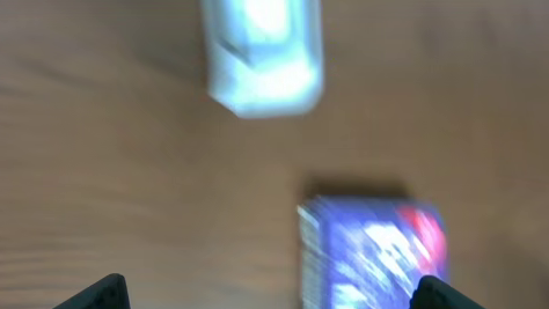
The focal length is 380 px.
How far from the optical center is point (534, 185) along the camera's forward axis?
476mm

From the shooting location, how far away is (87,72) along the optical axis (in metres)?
0.374

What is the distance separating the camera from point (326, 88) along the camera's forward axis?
436mm

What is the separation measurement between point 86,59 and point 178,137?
0.122 m

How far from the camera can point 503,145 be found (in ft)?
1.575

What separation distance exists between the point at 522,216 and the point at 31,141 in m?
0.552

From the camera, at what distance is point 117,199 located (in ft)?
1.160

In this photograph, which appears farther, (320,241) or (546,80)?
(546,80)

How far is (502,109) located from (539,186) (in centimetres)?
10.9

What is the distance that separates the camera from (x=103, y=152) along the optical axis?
360mm

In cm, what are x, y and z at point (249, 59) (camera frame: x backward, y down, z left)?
(-34.4, -8.6, 2.3)

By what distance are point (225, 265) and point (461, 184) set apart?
0.965 feet

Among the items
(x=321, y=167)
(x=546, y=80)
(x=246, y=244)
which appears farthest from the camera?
(x=546, y=80)

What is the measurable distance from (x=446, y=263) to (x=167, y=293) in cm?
30.2

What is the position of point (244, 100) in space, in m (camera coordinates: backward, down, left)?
(-0.350, -0.050, 0.028)

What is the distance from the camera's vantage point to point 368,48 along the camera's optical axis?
464 millimetres

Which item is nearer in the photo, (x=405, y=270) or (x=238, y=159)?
(x=405, y=270)

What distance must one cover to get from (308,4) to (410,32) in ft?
0.628

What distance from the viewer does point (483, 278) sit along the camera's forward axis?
42.8cm

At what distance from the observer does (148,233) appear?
353mm

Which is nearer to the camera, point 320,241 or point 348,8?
point 320,241

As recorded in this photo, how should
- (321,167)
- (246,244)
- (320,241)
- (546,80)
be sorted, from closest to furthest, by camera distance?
(320,241) < (246,244) < (321,167) < (546,80)

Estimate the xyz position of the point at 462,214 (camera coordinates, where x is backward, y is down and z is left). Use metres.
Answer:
(-0.441, 0.071, -0.220)
